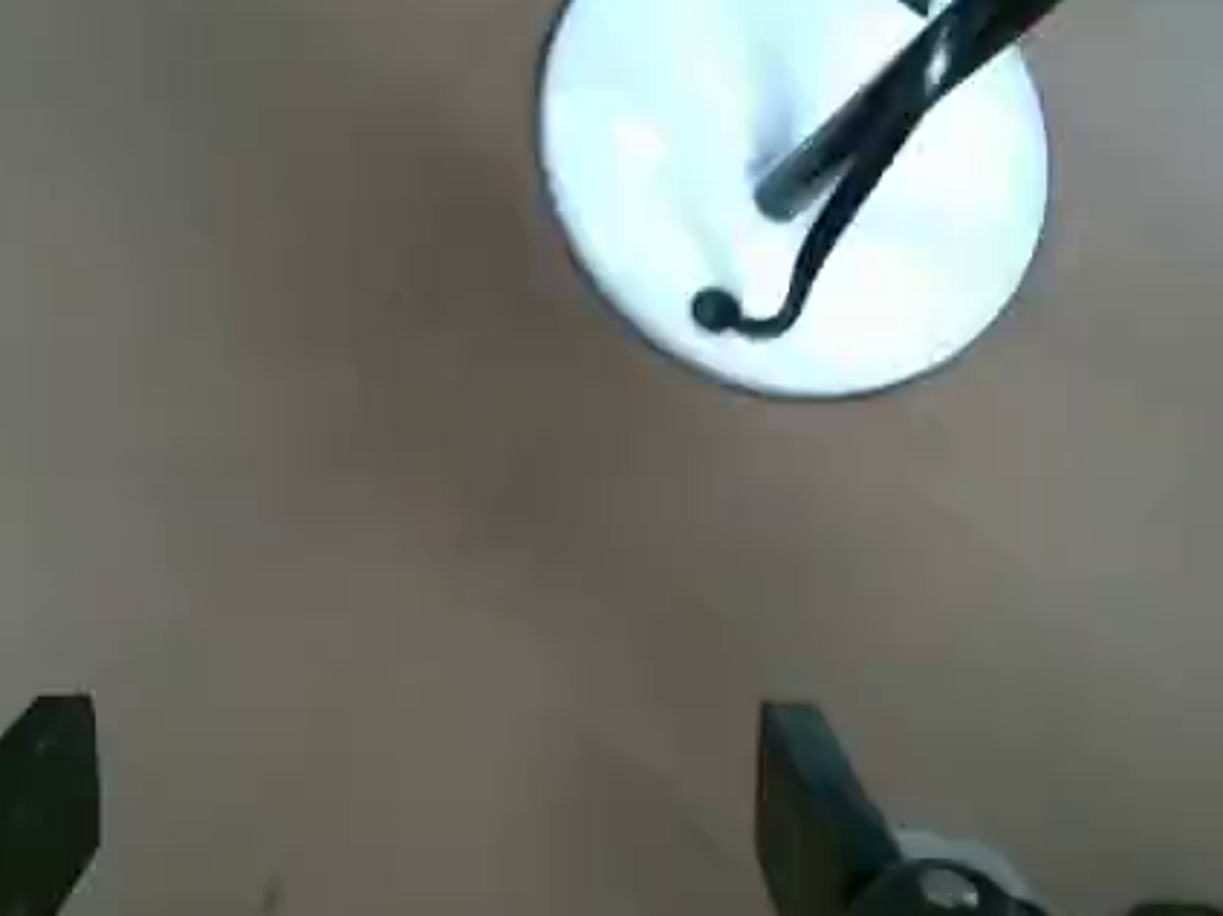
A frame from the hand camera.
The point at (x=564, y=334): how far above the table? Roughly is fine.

0 inches

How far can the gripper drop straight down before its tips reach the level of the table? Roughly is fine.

4 inches

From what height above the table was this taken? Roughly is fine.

11 inches

